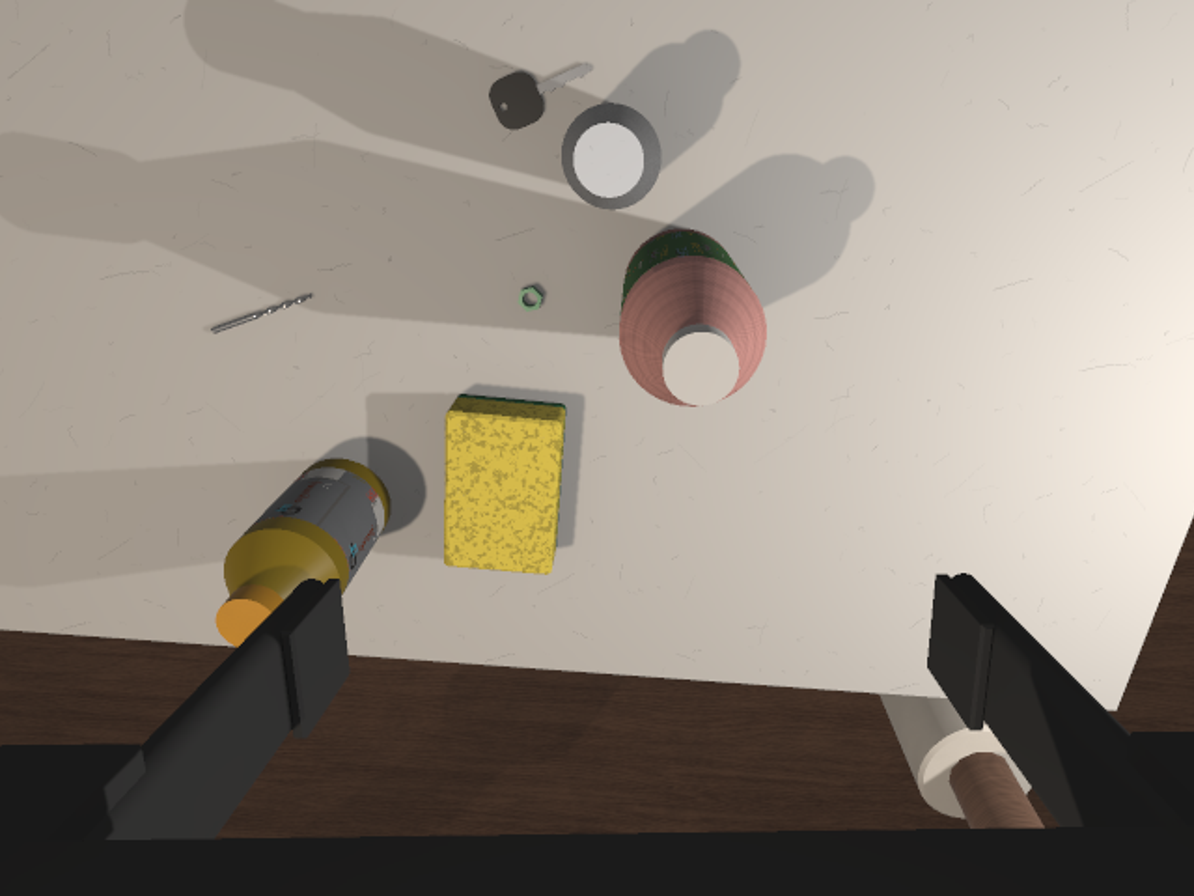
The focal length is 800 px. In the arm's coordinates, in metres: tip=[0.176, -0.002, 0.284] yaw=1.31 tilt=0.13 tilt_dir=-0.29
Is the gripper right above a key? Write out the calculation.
Key: pixel (527, 96)
Where the gripper would land: (639, 314)
Gap right in the image ≈ -0.060 m
Gap up in the image ≈ 0.090 m
Image right, in the arm's axes = (cos(yaw), sin(yaw)) = (cos(1.31), sin(1.31)) = (0.258, 0.966)
Image up, in the arm's axes = (-sin(yaw), cos(yaw)) = (-0.966, 0.258)
Move = gap right * image right + gap up * image up = -0.060 * (0.258, 0.966) + 0.090 * (-0.966, 0.258) = (-0.102, -0.035) m
Goal = tip + move = (0.176, -0.002) + (-0.102, -0.035) = (0.074, -0.037) m
Distance to move = sqrt((-0.102)^2 + (-0.035)^2) = 0.108 m
Lined up (within 0.02 m)? 0.108 >= 0.02, so no
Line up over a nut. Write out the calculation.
Nut: pixel (530, 290)
Where the gripper would land: (639, 314)
Gap right in the image ≈ -0.064 m
Gap up in the image ≈ -0.013 m, after correcting for the viewing angle (in raw pixels, the point is above the landing spot)
Image right, in the arm's axes = (cos(yaw), sin(yaw)) = (cos(1.31), sin(1.31)) = (0.258, 0.966)
Image up, in the arm's axes = (-sin(yaw), cos(yaw)) = (-0.966, 0.258)
Move = gap right * image right + gap up * image up = -0.064 * (0.258, 0.966) + (-0.013) * (-0.966, 0.258) = (-0.004, -0.065) m
Goal = tip + move = (0.176, -0.002) + (-0.004, -0.065) = (0.172, -0.067) m
Distance to move = sqrt((-0.004)^2 + (-0.065)^2) = 0.065 m
Lined up before moving (within 0.02 m)? 0.065 >= 0.02, so no
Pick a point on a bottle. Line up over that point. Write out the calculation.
Bottle: pixel (689, 316)
Where the gripper would land: (639, 314)
Gap right in the image ≈ 0.020 m
Gap up in the image ≈ 0.003 m
Image right, in the arm's axes = (cos(yaw), sin(yaw)) = (cos(1.31), sin(1.31)) = (0.258, 0.966)
Image up, in the arm's axes = (-sin(yaw), cos(yaw)) = (-0.966, 0.258)
Move = gap right * image right + gap up * image up = 0.020 * (0.258, 0.966) + 0.003 * (-0.966, 0.258) = (0.002, 0.020) m
Goal = tip + move = (0.176, -0.002) + (0.002, 0.020) = (0.178, 0.018) m
Distance to move = sqrt(0.002^2 + 0.020^2) = 0.02010 m
Lined up before moving (within 0.02 m)? 0.02010 >= 0.02, so no
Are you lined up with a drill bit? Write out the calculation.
Drill bit: pixel (258, 314)
Where the gripper would land: (639, 314)
Gap right in the image ≈ -0.226 m
Gap up in the image ≈ -0.027 m
Image right, in the arm's axes = (cos(yaw), sin(yaw)) = (cos(1.31), sin(1.31)) = (0.258, 0.966)
Image up, in the arm's axes = (-sin(yaw), cos(yaw)) = (-0.966, 0.258)
Move = gap right * image right + gap up * image up = -0.226 * (0.258, 0.966) + (-0.027) * (-0.966, 0.258) = (-0.032, -0.225) m
Goal = tip + move = (0.176, -0.002) + (-0.032, -0.225) = (0.144, -0.227) m
Distance to move = sqrt((-0.032)^2 + (-0.225)^2) = 0.227 m
Lined up (within 0.02 m)? 0.227 >= 0.02, so no
